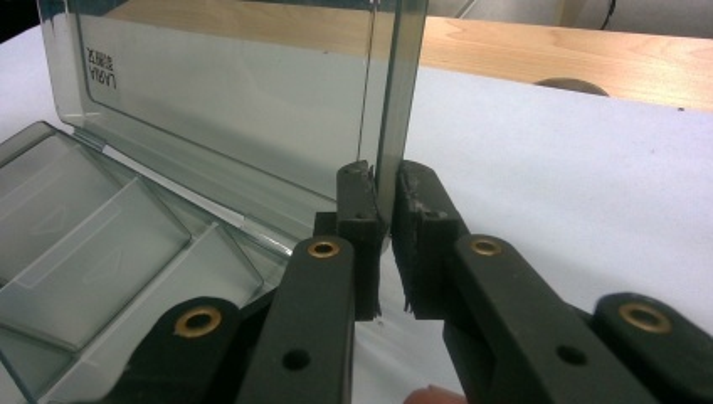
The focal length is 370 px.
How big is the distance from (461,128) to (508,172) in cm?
3.6

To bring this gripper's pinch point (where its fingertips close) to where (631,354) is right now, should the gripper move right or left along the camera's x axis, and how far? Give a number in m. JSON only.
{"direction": "right", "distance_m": 0.031}

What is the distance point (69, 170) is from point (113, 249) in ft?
0.17

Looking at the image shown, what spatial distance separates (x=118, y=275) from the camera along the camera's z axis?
143 mm

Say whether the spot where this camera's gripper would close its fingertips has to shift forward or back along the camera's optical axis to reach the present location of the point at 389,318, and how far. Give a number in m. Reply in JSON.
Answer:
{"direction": "forward", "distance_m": 0.018}

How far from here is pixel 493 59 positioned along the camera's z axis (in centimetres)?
25.2

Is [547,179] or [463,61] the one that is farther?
[463,61]

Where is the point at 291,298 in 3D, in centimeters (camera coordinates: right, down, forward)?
(-1.0, 1.6, 6.0)

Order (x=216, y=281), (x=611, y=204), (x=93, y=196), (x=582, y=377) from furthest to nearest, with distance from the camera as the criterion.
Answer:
(x=93, y=196) > (x=611, y=204) > (x=216, y=281) > (x=582, y=377)

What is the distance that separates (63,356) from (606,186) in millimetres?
215

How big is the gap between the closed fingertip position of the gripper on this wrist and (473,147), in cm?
8.5

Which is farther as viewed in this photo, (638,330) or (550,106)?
(550,106)

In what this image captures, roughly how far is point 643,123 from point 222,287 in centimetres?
19.0

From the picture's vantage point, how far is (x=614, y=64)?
8.80 inches

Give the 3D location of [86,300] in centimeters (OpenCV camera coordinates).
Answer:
(-10.0, 3.7, 13.5)

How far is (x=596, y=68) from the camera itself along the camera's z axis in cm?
22.5

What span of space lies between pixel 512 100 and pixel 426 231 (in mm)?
145

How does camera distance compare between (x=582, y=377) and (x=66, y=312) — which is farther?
(x=66, y=312)

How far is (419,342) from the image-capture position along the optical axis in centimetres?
12.4

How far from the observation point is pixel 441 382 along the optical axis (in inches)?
4.50

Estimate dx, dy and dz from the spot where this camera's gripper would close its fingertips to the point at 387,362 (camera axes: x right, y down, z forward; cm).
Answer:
(0.2, 4.7, 0.9)

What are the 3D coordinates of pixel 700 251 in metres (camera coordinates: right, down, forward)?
(0.117, 0.017, 0.123)

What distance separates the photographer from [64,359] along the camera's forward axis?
12.8cm

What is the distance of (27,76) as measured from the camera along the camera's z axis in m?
0.33

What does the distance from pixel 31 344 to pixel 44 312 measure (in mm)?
10

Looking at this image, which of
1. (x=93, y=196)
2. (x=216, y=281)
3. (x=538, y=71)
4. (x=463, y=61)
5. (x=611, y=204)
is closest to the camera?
(x=216, y=281)

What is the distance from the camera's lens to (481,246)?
0.07 meters
